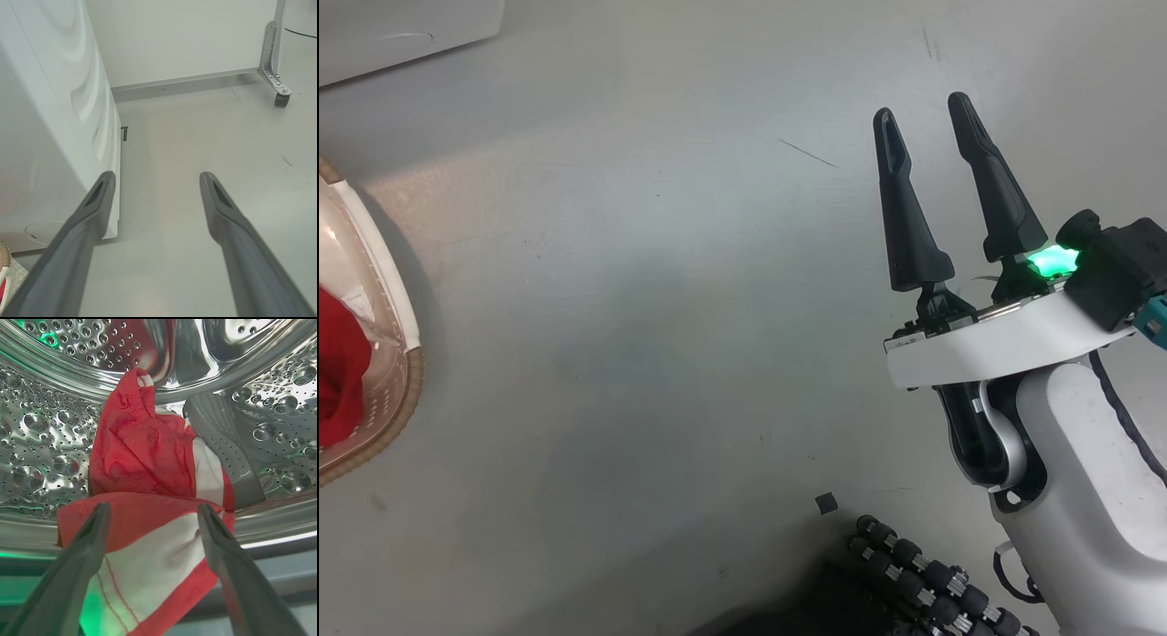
Question: How far back from the spot at (188, 213) is the caster at (282, 100) along the optical axis? Answer in a sentence.
Answer: The gap is 9.0 in.

Question: Report the point-to-point distance between the white wall at (175, 35) and the caster at (282, 100). Tell me briefly.
Answer: About 16.2 in, straight-line.

Question: distance camera the white wall at (175, 35)
Answer in a sentence.
Answer: It's 27.6 in away.

Question: What is the Euclidean distance between the spot at (126, 127) and the spot at (229, 43)? Tell me briefly.
Answer: Best guess: 17.6 in.

Question: Kindly provide the distance between the spot at (79, 227) and the spot at (18, 145). Tell me briefly.
Answer: 8.8 in or so.

Question: I need the actual distance from the spot at (305, 165) to the spot at (188, 213), not the on-screen one. Answer in a sentence.
Answer: It's about 12.9 in.

Question: Depth to the spot at (126, 127), please. Tell me briefly.
Answer: Approximately 29.8 in.

